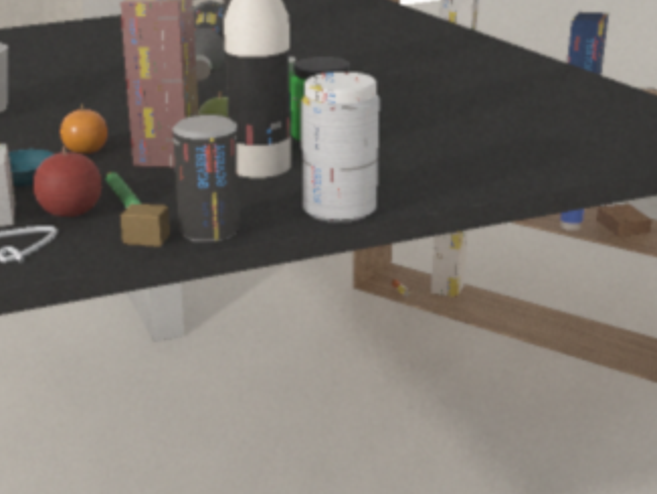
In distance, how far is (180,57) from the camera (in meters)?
1.216

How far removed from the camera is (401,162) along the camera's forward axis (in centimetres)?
128.6

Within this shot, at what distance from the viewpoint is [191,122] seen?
1.043m

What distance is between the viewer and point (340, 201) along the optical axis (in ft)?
3.601

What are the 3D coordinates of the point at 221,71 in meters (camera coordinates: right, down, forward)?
(-0.181, -0.297, 1.705)

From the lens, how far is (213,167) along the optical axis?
3.362 ft

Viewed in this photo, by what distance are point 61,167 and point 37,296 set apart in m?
0.177

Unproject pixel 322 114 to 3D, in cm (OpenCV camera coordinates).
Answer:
(-0.7, -13.8, 106.2)

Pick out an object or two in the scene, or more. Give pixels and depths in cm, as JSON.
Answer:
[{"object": "bottle", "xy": [209, 37], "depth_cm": 138.5}, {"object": "jar", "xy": [340, 146], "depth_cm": 107.2}]

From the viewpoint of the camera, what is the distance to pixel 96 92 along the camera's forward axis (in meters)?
1.603

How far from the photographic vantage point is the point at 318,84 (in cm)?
107.5

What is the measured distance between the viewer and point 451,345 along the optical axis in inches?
99.56
